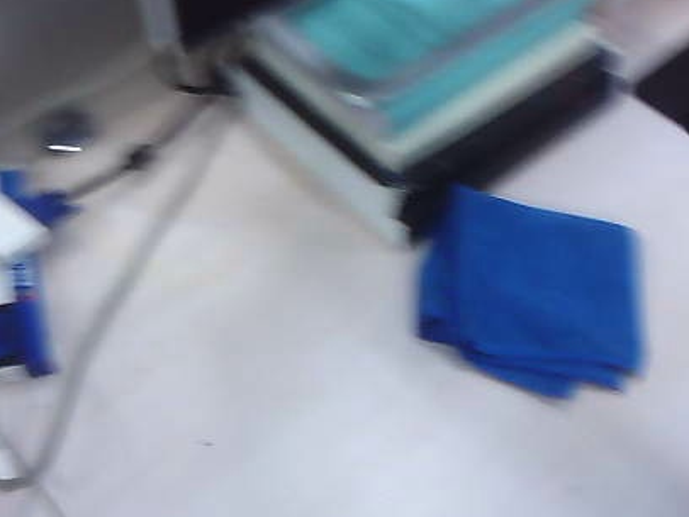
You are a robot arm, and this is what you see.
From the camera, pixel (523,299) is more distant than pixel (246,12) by 0.084 m.
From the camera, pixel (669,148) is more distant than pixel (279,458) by 0.209 m.
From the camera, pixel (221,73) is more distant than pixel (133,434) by 0.204 m.
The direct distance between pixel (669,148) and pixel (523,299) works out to 0.257 m.
